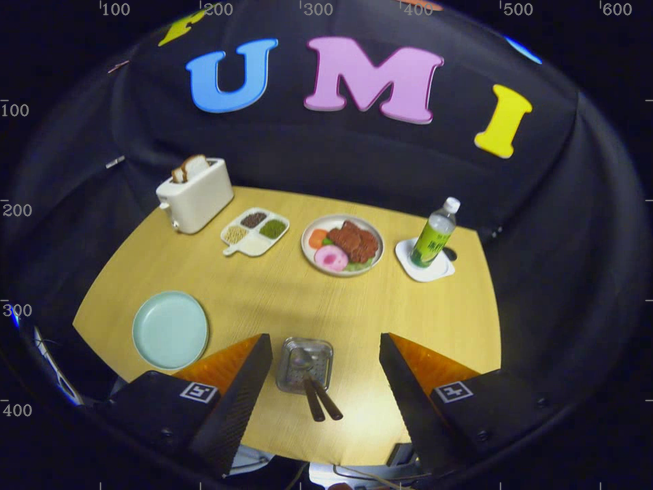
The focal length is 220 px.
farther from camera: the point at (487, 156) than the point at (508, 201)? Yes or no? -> No
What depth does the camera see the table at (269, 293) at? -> 45.1 cm
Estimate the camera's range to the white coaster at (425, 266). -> 47.5 cm
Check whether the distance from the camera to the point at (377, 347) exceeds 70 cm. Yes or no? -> No
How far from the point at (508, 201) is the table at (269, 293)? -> 81.6 cm
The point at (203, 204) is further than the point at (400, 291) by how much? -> 10.8 cm
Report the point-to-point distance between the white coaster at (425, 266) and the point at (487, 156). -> 43.5 cm
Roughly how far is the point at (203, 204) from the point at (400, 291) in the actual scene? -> 57.9 cm
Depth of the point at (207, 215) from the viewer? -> 59.5 cm
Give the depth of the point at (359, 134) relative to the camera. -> 54.3 cm
